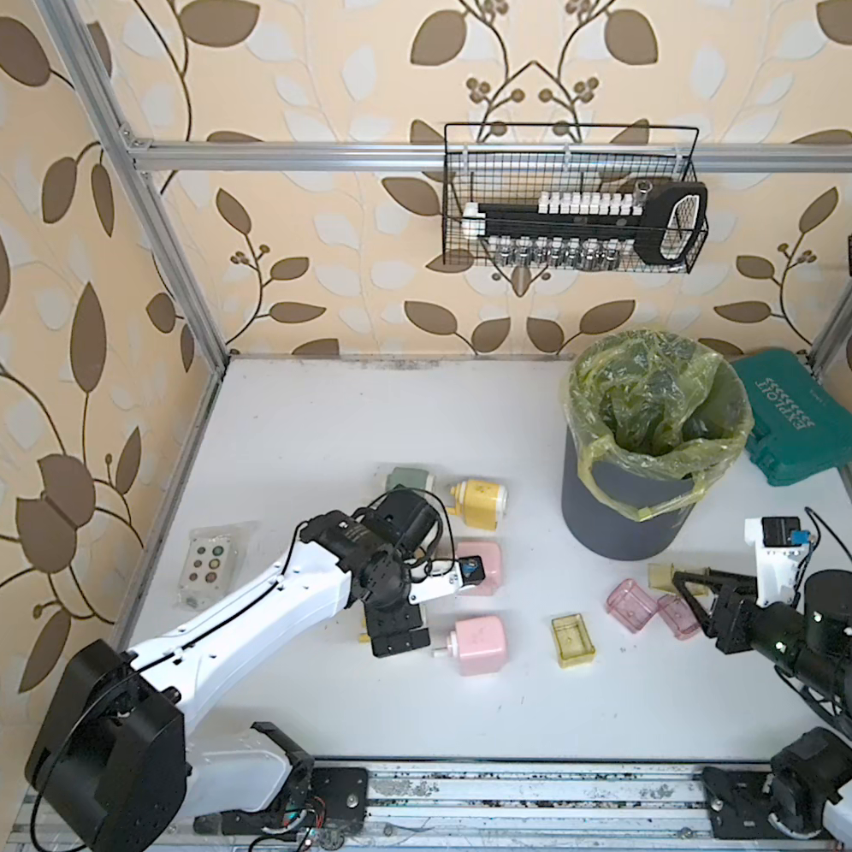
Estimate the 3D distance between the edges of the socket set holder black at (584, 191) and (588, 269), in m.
0.113
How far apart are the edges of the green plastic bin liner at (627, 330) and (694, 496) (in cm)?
24.0
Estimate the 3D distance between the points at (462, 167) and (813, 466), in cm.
73.7
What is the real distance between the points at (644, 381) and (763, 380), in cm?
39.4
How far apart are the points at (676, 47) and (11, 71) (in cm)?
81.5
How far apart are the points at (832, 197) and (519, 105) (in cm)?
52.3
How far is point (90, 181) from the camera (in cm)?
88.4
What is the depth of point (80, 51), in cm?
81.8
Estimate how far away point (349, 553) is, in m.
0.578
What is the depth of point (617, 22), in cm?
80.8
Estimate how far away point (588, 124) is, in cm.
90.6
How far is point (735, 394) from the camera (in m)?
0.802
